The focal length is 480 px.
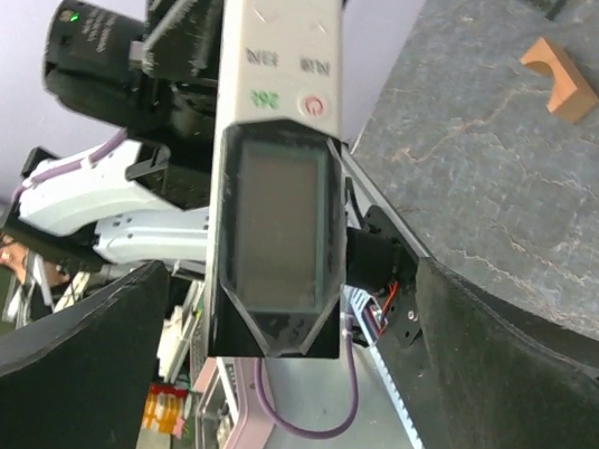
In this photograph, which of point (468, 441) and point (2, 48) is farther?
point (2, 48)

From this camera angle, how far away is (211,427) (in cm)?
86.6

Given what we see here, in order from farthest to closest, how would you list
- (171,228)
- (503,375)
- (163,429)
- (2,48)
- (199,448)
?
1. (163,429)
2. (199,448)
3. (2,48)
4. (171,228)
5. (503,375)

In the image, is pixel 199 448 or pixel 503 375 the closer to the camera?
pixel 503 375

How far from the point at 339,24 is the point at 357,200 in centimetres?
55.7

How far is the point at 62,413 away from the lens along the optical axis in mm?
80

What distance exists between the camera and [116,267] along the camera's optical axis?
1.810 feet

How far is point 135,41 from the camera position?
269 millimetres

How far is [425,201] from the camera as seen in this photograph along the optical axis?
1.722 ft

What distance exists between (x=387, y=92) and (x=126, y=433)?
646mm

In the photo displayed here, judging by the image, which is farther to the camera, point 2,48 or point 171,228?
point 2,48

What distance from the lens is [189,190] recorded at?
34.6cm

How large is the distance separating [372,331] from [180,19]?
0.448 metres

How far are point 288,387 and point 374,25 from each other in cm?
54.4

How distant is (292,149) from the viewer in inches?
4.36

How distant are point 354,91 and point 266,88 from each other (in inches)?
26.23

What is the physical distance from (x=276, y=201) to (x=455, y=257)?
0.383 metres

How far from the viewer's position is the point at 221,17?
0.159 meters

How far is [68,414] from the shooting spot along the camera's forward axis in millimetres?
83

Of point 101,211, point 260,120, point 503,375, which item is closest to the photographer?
point 503,375

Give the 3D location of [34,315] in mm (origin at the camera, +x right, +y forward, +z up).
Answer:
(-381, 688, -131)

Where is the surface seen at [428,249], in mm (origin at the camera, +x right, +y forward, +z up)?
(132, 496, -26)

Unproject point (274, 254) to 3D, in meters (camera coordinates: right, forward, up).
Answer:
(-0.005, 0.105, -0.006)
